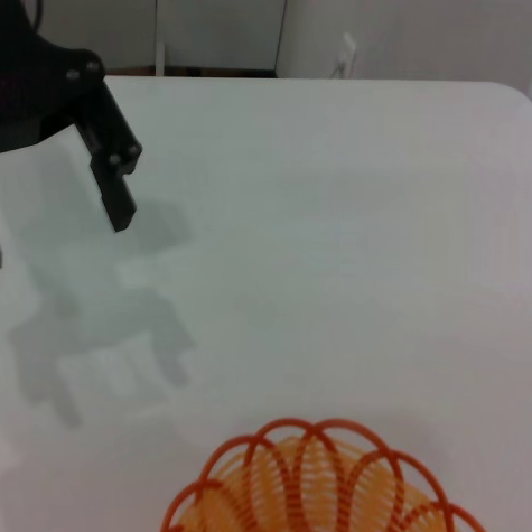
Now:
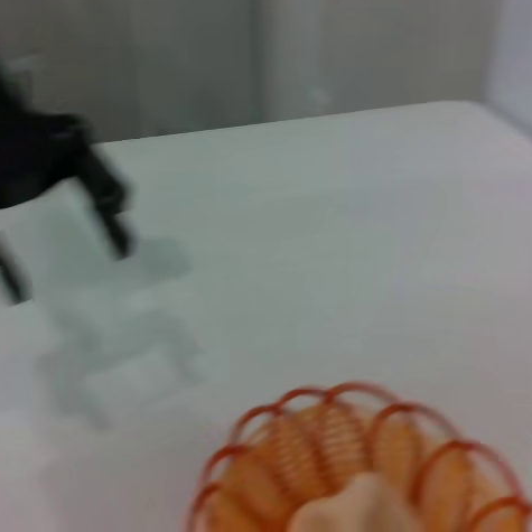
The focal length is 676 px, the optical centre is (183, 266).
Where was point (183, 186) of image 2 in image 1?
[188, 141]
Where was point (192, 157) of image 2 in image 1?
[201, 108]
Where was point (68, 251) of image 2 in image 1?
[57, 200]
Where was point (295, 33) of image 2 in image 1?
out of view
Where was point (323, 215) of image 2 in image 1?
[332, 196]
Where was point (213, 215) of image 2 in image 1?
[216, 180]
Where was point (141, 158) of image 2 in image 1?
[147, 101]
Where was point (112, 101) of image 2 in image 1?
[122, 14]
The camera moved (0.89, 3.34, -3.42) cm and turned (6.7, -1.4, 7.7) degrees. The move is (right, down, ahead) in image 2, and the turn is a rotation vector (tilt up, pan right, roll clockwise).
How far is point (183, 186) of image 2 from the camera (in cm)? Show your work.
In image 1: (188, 141)
Lens distortion: small
With the camera's turn undone = (188, 141) rotated by (-6.7, 1.4, -7.7) degrees = (193, 220)
Parallax in y = 220 - 186 = 34 px
Pixels from centre = 220 - 266 = -46 px
Depth = (focal length * move down - pixels from centre * move ahead) / parallax = (676 * 3.34 - (-46) * (-3.42)) / 34 = (2257.84 - 157.32) / 34 = 2100.52 / 34 = 61.8 cm
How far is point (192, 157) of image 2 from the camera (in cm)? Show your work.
In image 1: (201, 108)
Lens distortion: small
With the camera's turn undone = (201, 108) rotated by (-6.7, 1.4, -7.7) degrees = (201, 187)
Parallax in y = 187 - 157 = 30 px
Pixels from centre = 187 - 266 = -79 px
Depth = (focal length * move down - pixels from centre * move ahead) / parallax = (676 * 3.34 - (-79) * (-3.42)) / 30 = (2257.84 - 270.18) / 30 = 1987.66 / 30 = 66.3 cm
